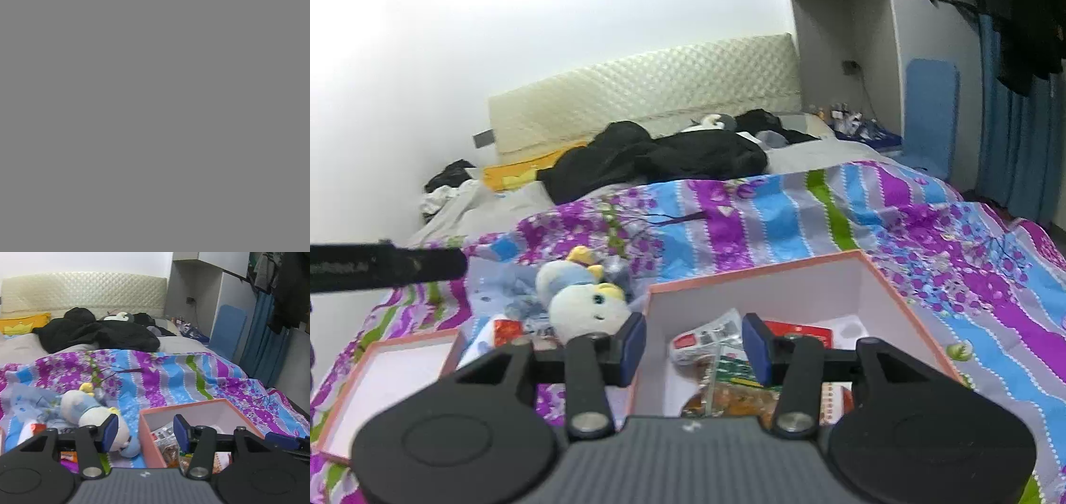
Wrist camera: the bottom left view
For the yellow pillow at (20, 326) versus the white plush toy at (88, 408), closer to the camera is the white plush toy.
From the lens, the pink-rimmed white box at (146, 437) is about 431 mm away.
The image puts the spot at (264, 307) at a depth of 1929 mm.
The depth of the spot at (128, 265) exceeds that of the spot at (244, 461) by 1617 mm.
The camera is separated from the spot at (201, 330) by 2091 mm.
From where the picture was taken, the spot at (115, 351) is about 741 mm away.
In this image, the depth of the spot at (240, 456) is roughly 67 mm.
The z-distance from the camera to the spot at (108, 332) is 878 mm.
